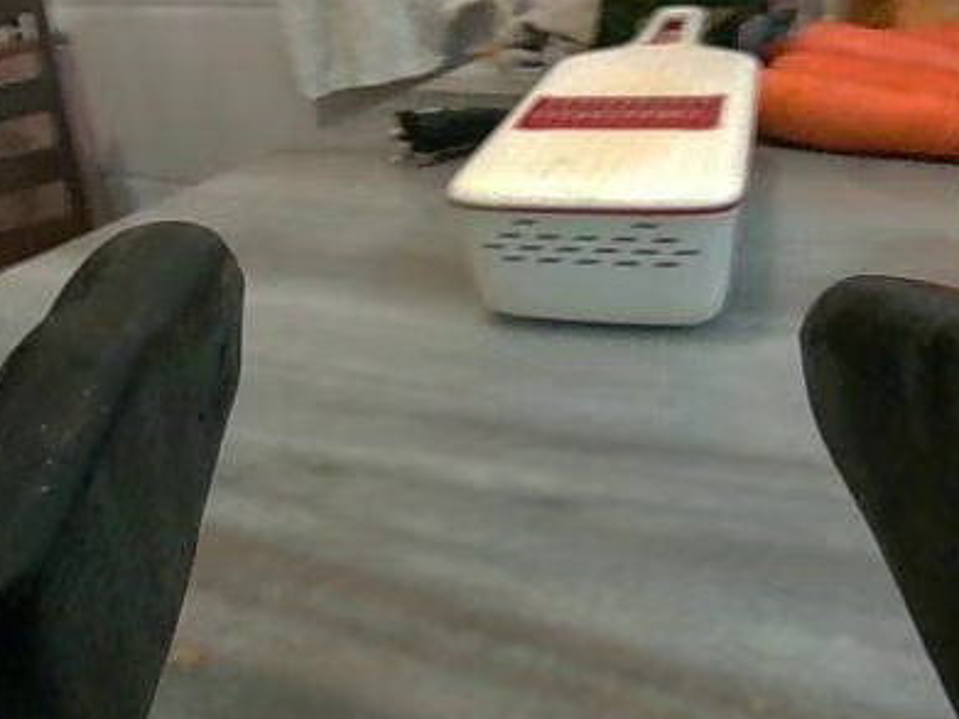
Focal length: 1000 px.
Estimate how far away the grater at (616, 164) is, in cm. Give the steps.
Physical span ≈ 10.1 cm
Edges: (474, 154), (748, 174)
Span in the image = √((748 - 474)² + (174 - 154)²) = 275 px
Distance from the camera = focal length · physical span / span in the image = 1000 · 10.1 / 275 = 36.7 cm
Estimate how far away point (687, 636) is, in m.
0.22
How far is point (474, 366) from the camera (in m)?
0.34
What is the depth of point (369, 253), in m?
0.45
